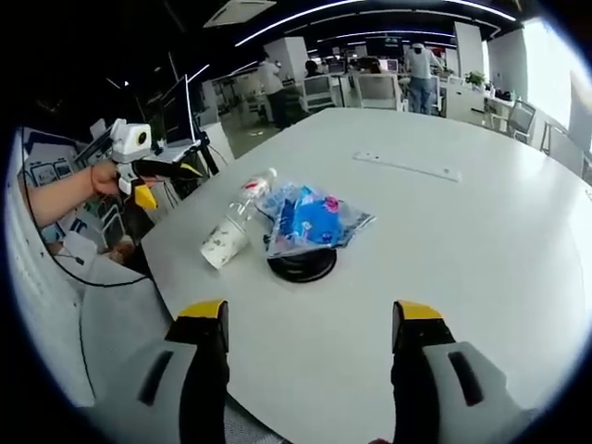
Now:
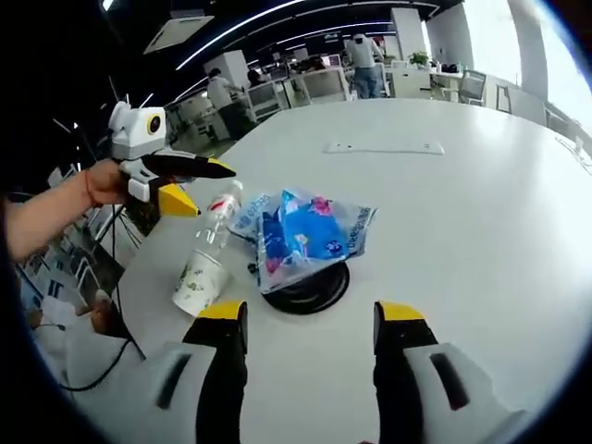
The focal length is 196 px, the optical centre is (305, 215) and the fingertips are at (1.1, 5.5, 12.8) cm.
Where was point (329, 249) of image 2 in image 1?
[322, 237]
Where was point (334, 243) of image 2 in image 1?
[327, 234]
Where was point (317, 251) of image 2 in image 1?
[314, 236]
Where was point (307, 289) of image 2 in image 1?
[300, 264]
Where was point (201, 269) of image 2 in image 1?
[227, 231]
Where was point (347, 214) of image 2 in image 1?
[350, 215]
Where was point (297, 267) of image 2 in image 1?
[295, 244]
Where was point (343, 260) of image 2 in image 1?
[330, 247]
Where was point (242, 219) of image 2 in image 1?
[269, 201]
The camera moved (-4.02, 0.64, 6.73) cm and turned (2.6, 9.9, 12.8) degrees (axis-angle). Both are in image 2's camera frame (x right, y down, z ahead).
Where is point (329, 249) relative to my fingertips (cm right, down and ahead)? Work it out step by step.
Match in image 1: (322, 237)
Lens distortion: small
With the camera's turn undone = (322, 237) rotated by (-2.6, -9.9, -12.8) degrees = (294, 245)
Parallax in x = 294 − 329 = -35 px
Pixels from centre = 294 − 305 = -11 px
Depth = (focal length × move right − pixels from centre × move ahead) ÷ parallax = (196 × (-4.02) − (-11) × 6.73) ÷ (-35) = (-787.92 − (-74.03)) ÷ (-35) = -713.89 ÷ (-35) = 20.4 cm
Right of the camera = (x − centre x) × depth ÷ focal length = (329 − 305) × 20.4 ÷ 196 = 2.5 cm
Down from the camera = (y − centre y) × depth ÷ focal length = (249 − 215) × 20.4 ÷ 196 = 3.5 cm
From the fingertips = (right, down, depth) − fingertips = (2.5, 3.5, 20.4) − (1.1, 5.5, 12.8) = (1.4, -2.0, 7.6) cm
Between the fingers? no
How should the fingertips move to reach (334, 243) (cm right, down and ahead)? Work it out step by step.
Match in image 1: (327, 234)
Lens distortion: small
With the camera's turn undone = (327, 234) rotated by (-2.6, -9.9, -12.8) degrees = (298, 241)
Parallax in x = 298 − 334 = -36 px
Pixels from centre = 298 − 305 = -7 px
Depth = (focal length × move right − pixels from centre × move ahead) ÷ parallax = (196 × (-4.02) − (-7) × 6.73) ÷ (-36) = (-787.92 − (-47.11)) ÷ (-36) = -740.81 ÷ (-36) = 20.6 cm
Right of the camera = (x − centre x) × depth ÷ focal length = (334 − 305) × 20.6 ÷ 196 = 3.0 cm
Down from the camera = (y − centre y) × depth ÷ focal length = (243 − 215) × 20.6 ÷ 196 = 2.9 cm
From the fingertips = (right, down, depth) − fingertips = (3.0, 2.9, 20.6) − (1.1, 5.5, 12.8) = (1.9, -2.6, 7.8) cm
Between the fingers? no
